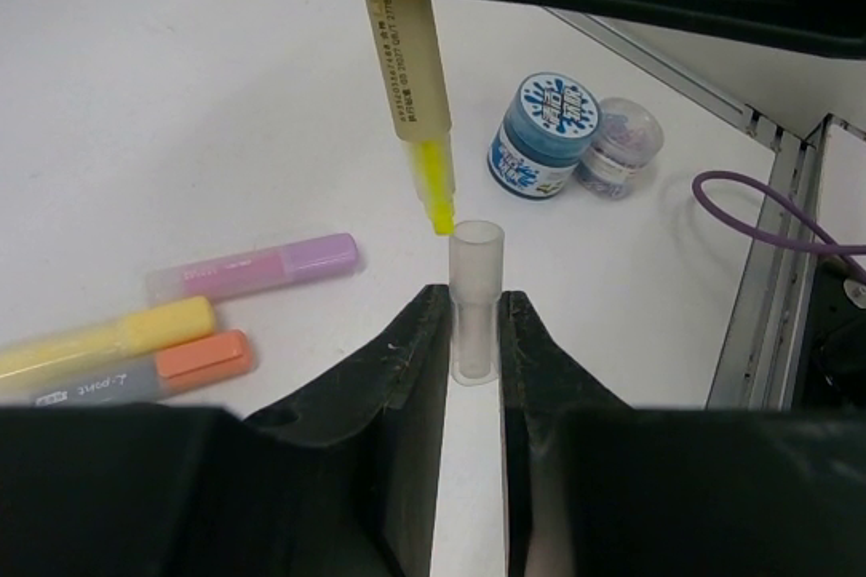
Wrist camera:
### If you cropped inward from the left edge of this photo, which would be cut off first, the purple-pink highlighter seen at <326, 256> or the chunky yellow highlighter seen at <31, 363>?
the chunky yellow highlighter

### If one person said the chunky yellow highlighter seen at <31, 363> is left of the purple-pink highlighter seen at <326, 256> and another said the purple-pink highlighter seen at <326, 256> is left of the chunky yellow highlighter seen at <31, 363>, which claim would be wrong, the second claim or the first claim?
the second claim

